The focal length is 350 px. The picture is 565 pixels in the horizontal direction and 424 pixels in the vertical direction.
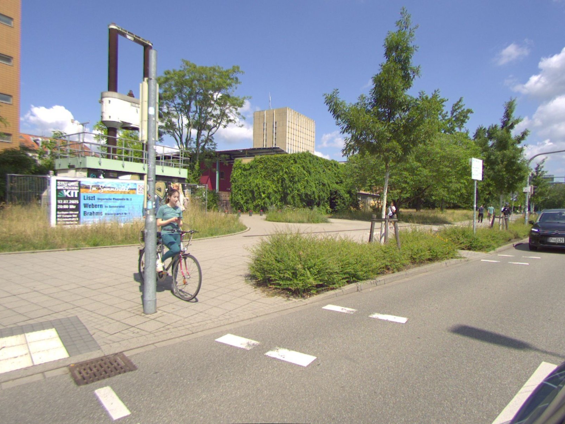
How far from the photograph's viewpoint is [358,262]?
700 cm

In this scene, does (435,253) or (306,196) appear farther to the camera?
(306,196)

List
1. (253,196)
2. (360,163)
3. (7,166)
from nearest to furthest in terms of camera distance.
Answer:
1. (7,166)
2. (360,163)
3. (253,196)

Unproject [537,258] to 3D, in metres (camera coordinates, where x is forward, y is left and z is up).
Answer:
(11.07, -7.84, -1.38)

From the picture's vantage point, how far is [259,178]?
35.5 metres

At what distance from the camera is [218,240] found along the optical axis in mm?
11952

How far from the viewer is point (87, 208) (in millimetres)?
11944

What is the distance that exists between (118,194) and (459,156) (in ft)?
74.9

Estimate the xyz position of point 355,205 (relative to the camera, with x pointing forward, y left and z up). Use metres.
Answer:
(37.13, -7.64, 0.70)

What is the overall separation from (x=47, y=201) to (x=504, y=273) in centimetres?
1323

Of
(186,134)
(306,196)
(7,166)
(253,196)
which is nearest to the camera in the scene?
(7,166)

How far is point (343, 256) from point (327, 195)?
93.7 feet

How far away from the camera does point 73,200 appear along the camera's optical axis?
11.6 meters

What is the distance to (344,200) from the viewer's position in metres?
36.1

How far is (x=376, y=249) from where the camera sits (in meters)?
7.84

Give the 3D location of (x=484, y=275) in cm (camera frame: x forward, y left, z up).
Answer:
(808, -454, -137)

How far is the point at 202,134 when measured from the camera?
42.7 meters

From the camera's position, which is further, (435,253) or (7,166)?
(7,166)

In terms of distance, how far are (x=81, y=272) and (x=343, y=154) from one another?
670 centimetres

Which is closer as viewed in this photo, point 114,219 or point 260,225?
point 114,219

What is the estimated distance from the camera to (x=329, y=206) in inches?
1437

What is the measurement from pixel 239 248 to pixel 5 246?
5.91 metres

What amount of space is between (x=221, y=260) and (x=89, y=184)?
6.57m
